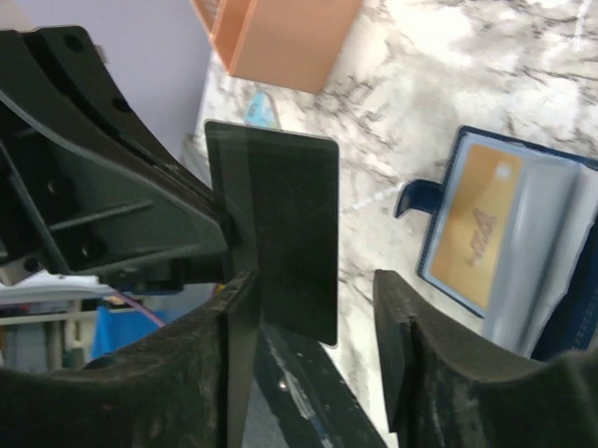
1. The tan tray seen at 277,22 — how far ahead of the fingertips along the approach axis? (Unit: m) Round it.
Approximately 0.25 meters.
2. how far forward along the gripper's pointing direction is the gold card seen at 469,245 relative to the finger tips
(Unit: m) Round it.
0.07 meters in the pointing direction.
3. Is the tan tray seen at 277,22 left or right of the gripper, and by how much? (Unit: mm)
Roughly 38 millimeters left.
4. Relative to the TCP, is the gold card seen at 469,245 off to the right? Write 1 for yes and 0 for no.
1
